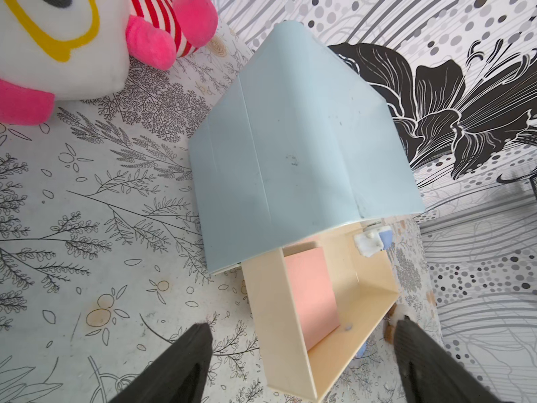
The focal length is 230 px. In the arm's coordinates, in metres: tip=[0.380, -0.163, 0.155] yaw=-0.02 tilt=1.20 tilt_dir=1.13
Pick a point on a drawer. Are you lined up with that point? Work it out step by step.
Drawer: at (301, 372)
Going straight down, the gripper lands at: (168, 339)
Offset right in the picture ≈ 0.051 m
Offset up in the picture ≈ -0.018 m
Picture right, in the arm's axes = (cos(yaw), sin(yaw)) = (cos(-0.02), sin(-0.02)) = (1.000, -0.020)
Picture up, in the arm's axes = (-sin(yaw), cos(yaw)) = (0.020, 1.000)
Move = offset right · picture right + offset up · picture up = 0.051 · (1.000, -0.020) + (-0.018) · (0.020, 1.000) = (0.051, -0.019) m
Target = tip + move = (0.380, -0.163) + (0.051, -0.019) = (0.431, -0.182) m
Distance to move = √(0.051² + (-0.019)²) = 0.054 m
Lined up (within 0.02 m)? 0.054 ≥ 0.02, so no
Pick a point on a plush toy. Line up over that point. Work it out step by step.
Plush toy: at (50, 48)
Going straight down, the gripper lands at: (168, 339)
Offset right in the picture ≈ -0.128 m
Offset up in the picture ≈ 0.136 m
Picture right, in the arm's axes = (cos(yaw), sin(yaw)) = (cos(-0.02), sin(-0.02)) = (1.000, -0.020)
Picture up, in the arm's axes = (-sin(yaw), cos(yaw)) = (0.020, 1.000)
Move = offset right · picture right + offset up · picture up = -0.128 · (1.000, -0.020) + 0.136 · (0.020, 1.000) = (-0.125, 0.139) m
Target = tip + move = (0.380, -0.163) + (-0.125, 0.139) = (0.255, -0.024) m
Distance to move = √((-0.125)² + 0.139²) = 0.187 m
Lined up before moving (within 0.02 m)? 0.187 ≥ 0.02, so no
